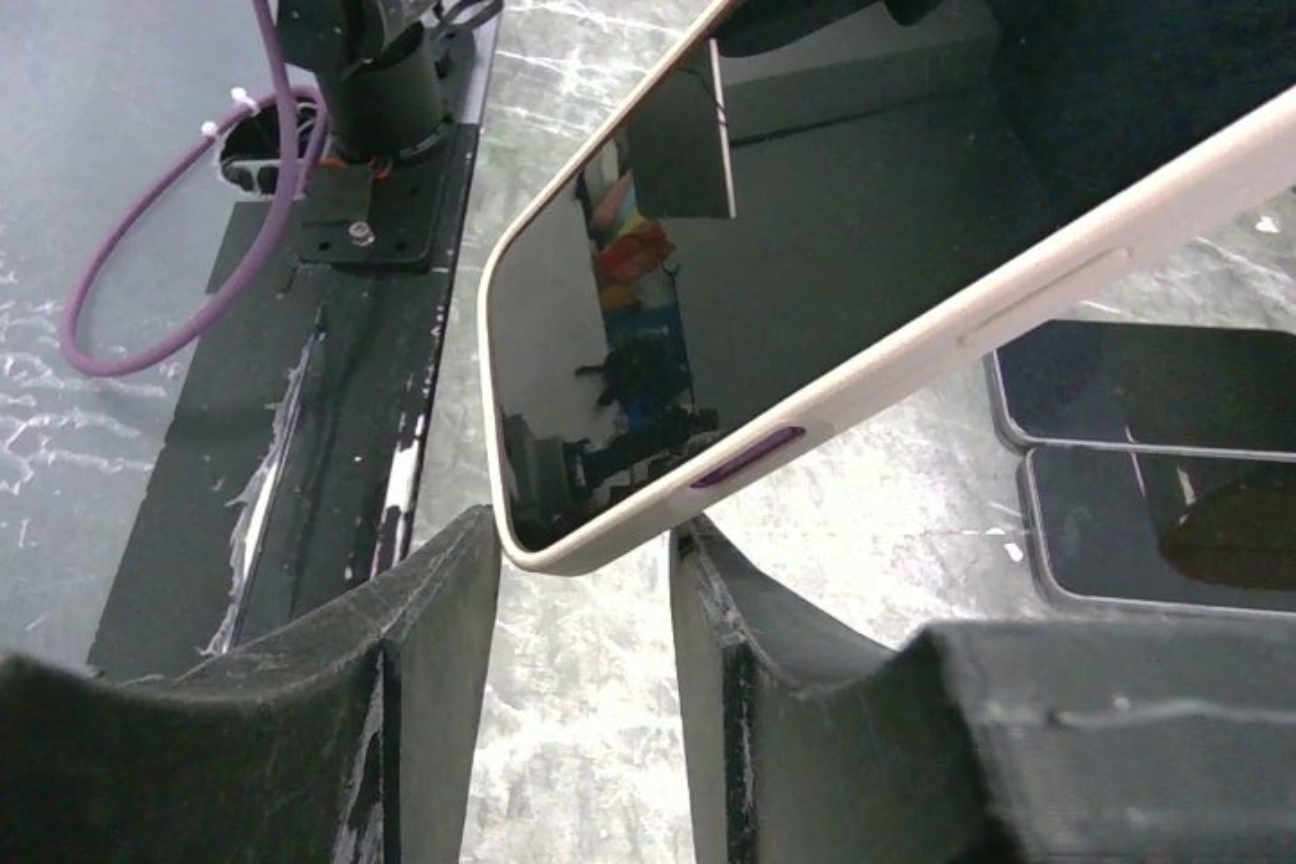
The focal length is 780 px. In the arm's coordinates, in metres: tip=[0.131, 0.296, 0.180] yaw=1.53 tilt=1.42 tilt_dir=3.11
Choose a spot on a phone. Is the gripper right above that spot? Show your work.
Phone: at (1149, 387)
Going straight down, the gripper lands at: (585, 526)
Offset right in the image ≈ 0.246 m
Offset up in the image ≈ 0.141 m
Image right, in the arm's axes = (cos(yaw), sin(yaw)) = (cos(1.53), sin(1.53)) = (0.041, 0.999)
Image up, in the arm's axes = (-sin(yaw), cos(yaw)) = (-0.999, 0.041)
Move = offset right × image right + offset up × image up = 0.246 × (0.041, 0.999) + 0.141 × (-0.999, 0.041) = (-0.131, 0.252) m
New position = tip + move = (0.131, 0.296) + (-0.131, 0.252) = (0.000, 0.548) m
Distance to move = √((-0.131)² + 0.252²) = 0.284 m
Lined up (within 0.02 m)? 0.284 ≥ 0.02, so no
